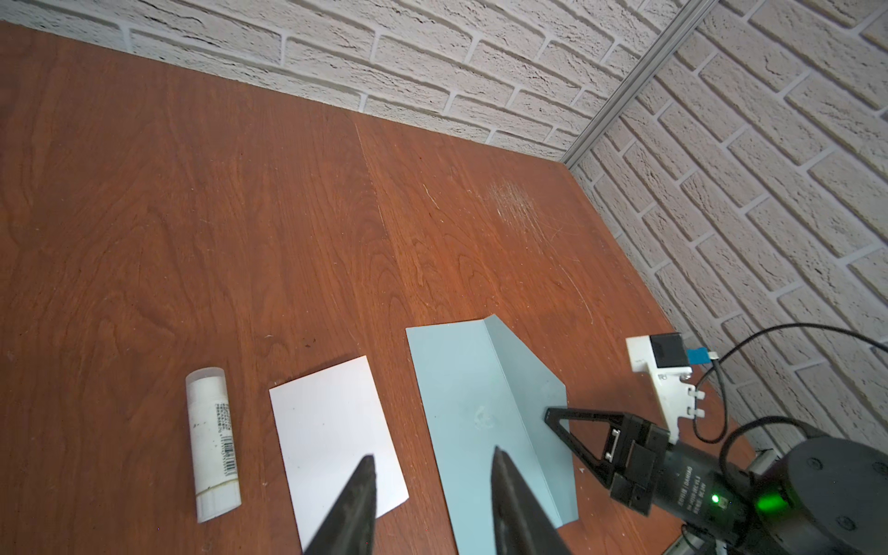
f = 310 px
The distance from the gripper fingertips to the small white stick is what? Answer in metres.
approximately 0.212 m
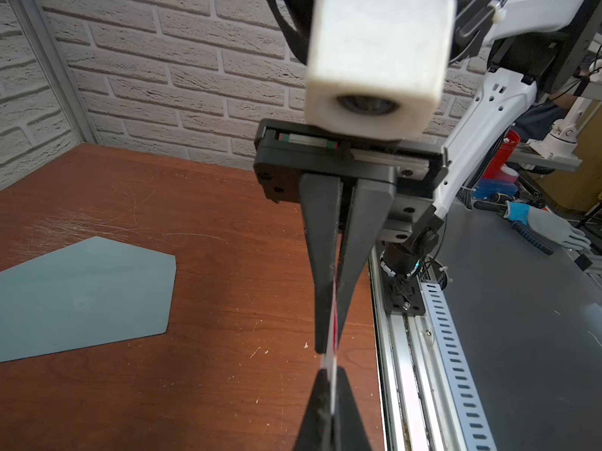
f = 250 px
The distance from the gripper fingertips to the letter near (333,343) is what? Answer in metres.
approximately 0.014 m
